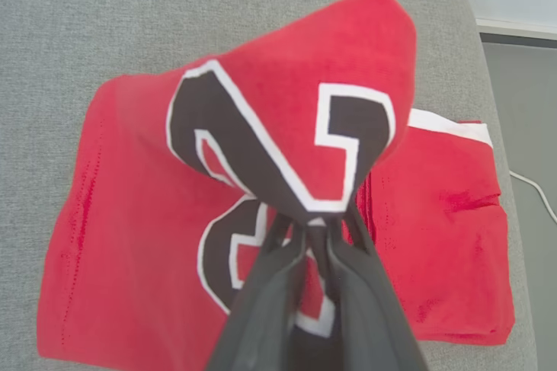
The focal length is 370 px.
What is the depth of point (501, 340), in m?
0.272
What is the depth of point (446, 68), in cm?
33.5
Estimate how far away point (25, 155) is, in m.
0.219
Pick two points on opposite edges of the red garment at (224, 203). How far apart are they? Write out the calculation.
Physical span: about 30.4 cm
Endpoints: (53, 232), (491, 158)
Apparent span = sqrt((491 - 53)^2 + (232 - 158)^2) = 444 px
